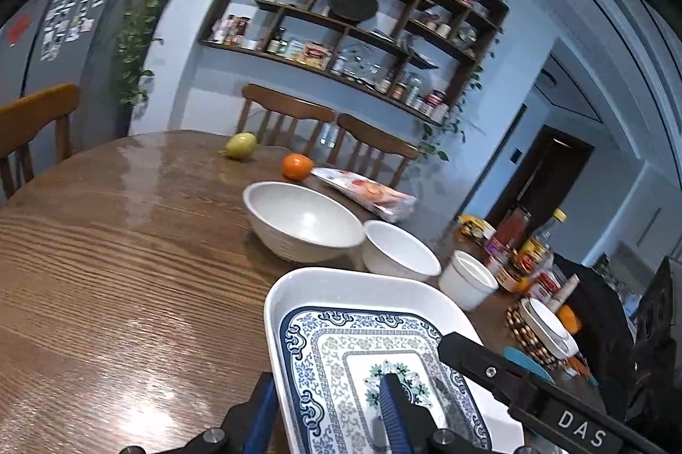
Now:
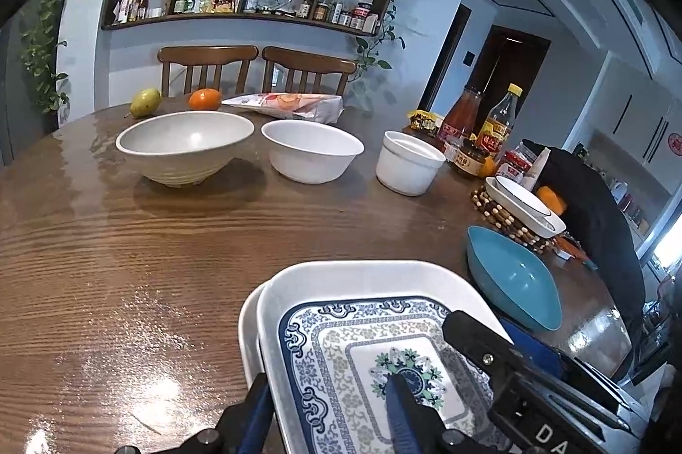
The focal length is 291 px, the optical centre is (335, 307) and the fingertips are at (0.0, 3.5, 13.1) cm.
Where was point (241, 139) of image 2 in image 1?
[354, 244]
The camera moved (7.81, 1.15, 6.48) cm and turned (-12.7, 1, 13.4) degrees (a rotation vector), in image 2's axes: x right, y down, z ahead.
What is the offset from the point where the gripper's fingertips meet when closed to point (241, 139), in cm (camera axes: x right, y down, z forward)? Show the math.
Same point in image 1: (354, 244)
Lens distortion: too large to triangulate
Depth ≈ 21.2 cm
Right of the camera ≈ -8.1 cm
Down from the camera ≈ -14.6 cm
Offset = (right, down, depth) - fingertips = (-8.1, -14.6, 21.2) - (0.0, 3.5, 13.1) = (-8.1, -18.1, 8.1) cm
Would closing now pinch that exact spot? no
